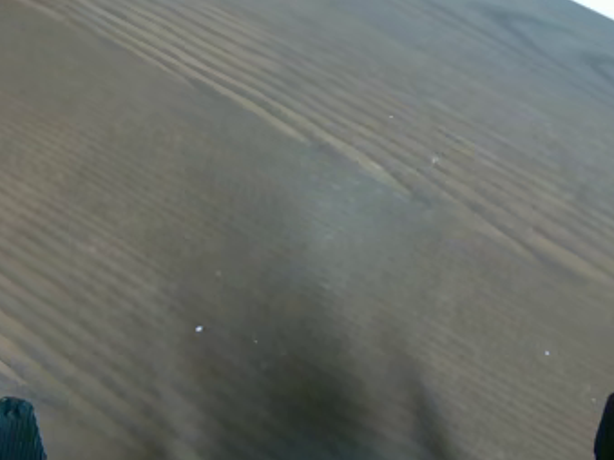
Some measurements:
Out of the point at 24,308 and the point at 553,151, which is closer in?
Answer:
The point at 24,308.
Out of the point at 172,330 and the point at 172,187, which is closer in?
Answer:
The point at 172,330.
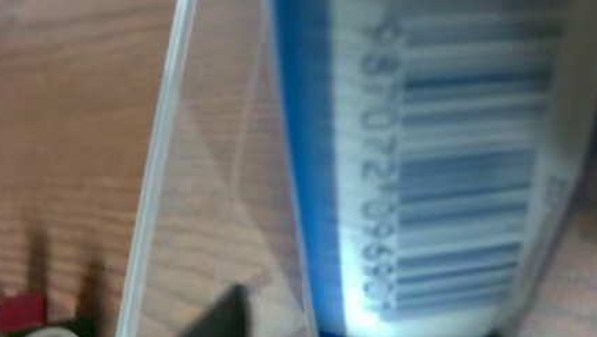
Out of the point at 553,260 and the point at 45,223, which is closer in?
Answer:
The point at 553,260.
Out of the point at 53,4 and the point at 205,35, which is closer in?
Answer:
The point at 205,35.
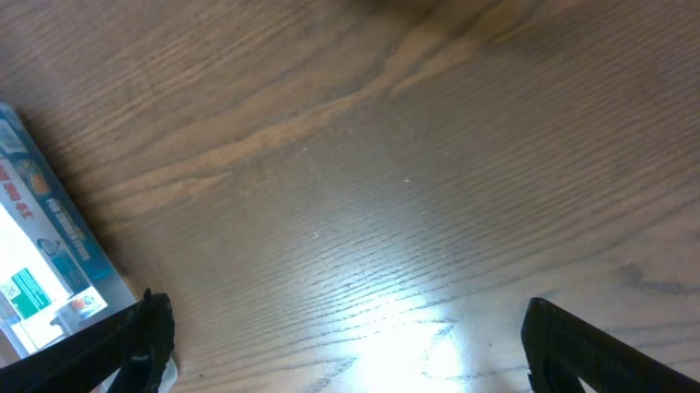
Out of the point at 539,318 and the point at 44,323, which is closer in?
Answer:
The point at 539,318.
